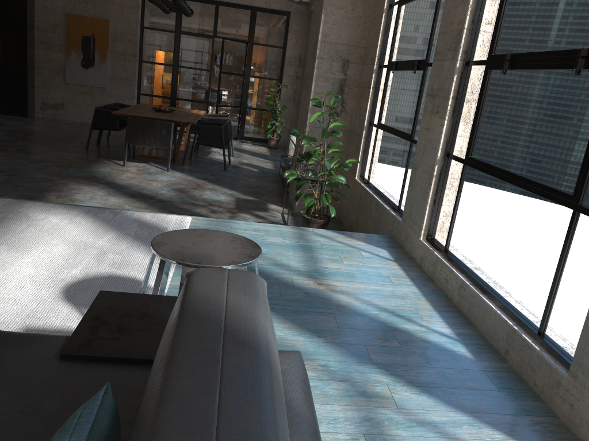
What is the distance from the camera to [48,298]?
247 cm

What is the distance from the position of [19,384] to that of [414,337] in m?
1.88

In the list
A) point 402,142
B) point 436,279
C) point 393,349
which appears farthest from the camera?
point 402,142

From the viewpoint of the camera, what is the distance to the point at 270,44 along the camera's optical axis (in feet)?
39.9

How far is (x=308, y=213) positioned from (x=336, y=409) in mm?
3425

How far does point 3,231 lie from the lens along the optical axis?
3.25 m

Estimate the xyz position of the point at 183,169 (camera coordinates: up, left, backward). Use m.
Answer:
(0.82, 1.79, -8.20)

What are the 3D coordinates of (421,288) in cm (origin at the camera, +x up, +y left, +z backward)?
(-44, -82, -328)

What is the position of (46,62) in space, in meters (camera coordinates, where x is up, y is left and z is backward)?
(3.60, 5.62, -11.57)

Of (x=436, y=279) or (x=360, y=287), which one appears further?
(x=436, y=279)

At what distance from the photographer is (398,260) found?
3.77 metres

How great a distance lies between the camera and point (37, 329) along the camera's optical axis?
2189mm

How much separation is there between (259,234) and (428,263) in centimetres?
127

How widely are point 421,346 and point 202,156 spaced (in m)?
7.72

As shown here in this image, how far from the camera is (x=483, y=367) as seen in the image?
2.40 m

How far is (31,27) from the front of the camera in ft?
36.7

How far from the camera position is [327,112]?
246 inches

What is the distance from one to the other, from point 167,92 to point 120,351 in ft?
38.2

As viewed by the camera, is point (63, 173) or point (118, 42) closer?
point (63, 173)

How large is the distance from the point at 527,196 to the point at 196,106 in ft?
35.4

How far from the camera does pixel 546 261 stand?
93.9 inches

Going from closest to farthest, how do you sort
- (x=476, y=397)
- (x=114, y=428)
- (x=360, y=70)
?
(x=114, y=428)
(x=476, y=397)
(x=360, y=70)

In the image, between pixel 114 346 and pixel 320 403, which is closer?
pixel 114 346
